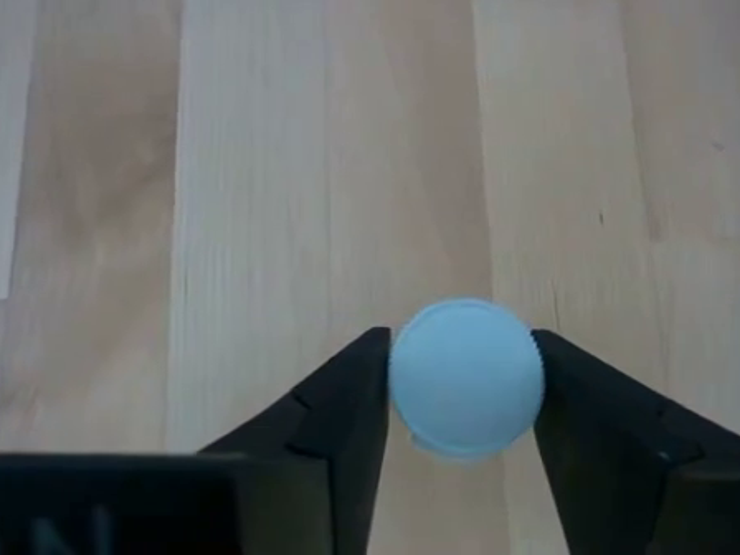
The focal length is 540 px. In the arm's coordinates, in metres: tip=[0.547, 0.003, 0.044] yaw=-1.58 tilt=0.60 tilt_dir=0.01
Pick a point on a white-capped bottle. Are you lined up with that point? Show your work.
White-capped bottle: at (468, 379)
Spot straight below the gripper: (462, 356)
Offset right in the image ≈ 0.000 m
Offset up in the image ≈ -0.005 m
Image right, in the arm's axes = (cos(yaw), sin(yaw)) = (cos(-1.58), sin(-1.58)) = (-0.009, -1.000)
Image up, in the arm's axes = (-sin(yaw), cos(yaw)) = (1.000, -0.009)
Move = offset right * image right + offset up * image up = 0.000 * (-0.009, -1.000) + (-0.005) * (1.000, -0.009) = (-0.005, 0.000) m
New position = tip + move = (0.547, 0.003) + (-0.005, 0.000) = (0.542, 0.003) m
Length of the move = sqrt((-0.005)^2 + 0.000^2) = 0.005 m
Lined up (within 0.02 m)? 0.005 < 0.02, so yes
